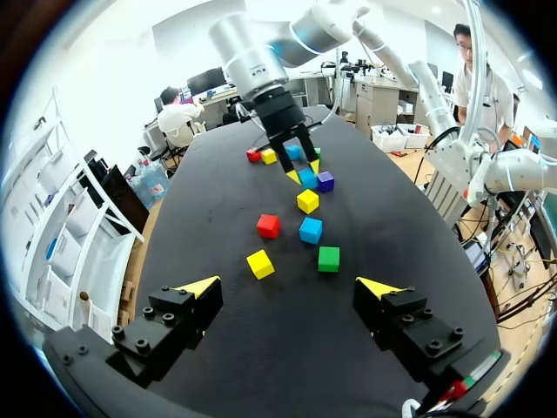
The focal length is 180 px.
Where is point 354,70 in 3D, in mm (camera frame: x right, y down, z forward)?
(826, -1738, 1629)

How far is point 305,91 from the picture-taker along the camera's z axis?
7.880 feet

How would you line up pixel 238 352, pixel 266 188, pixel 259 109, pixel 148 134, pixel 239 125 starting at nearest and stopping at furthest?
1. pixel 238 352
2. pixel 259 109
3. pixel 266 188
4. pixel 239 125
5. pixel 148 134

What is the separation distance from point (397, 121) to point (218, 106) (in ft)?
8.770

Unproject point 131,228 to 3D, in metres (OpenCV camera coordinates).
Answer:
(-1.468, 0.146, 1.270)

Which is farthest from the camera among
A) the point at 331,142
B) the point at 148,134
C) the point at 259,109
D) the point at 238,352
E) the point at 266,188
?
the point at 148,134

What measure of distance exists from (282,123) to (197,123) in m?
2.191

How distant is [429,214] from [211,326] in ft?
1.527

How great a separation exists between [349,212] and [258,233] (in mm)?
180

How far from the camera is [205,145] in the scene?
68.5 cm

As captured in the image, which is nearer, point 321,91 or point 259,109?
point 259,109

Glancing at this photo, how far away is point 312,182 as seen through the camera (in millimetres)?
363

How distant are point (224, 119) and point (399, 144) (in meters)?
2.303

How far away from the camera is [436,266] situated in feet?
0.768

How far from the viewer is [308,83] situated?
7.835 ft

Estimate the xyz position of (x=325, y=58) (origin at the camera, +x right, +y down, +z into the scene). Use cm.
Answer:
(58.9, -239.2, 204.9)

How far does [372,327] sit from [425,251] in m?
0.279

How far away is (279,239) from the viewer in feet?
1.075

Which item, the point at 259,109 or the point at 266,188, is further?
the point at 266,188

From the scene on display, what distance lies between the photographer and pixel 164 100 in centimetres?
140.8

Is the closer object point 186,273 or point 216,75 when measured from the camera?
point 186,273

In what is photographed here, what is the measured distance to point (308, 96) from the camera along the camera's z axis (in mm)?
2543

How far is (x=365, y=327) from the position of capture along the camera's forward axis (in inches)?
7.95
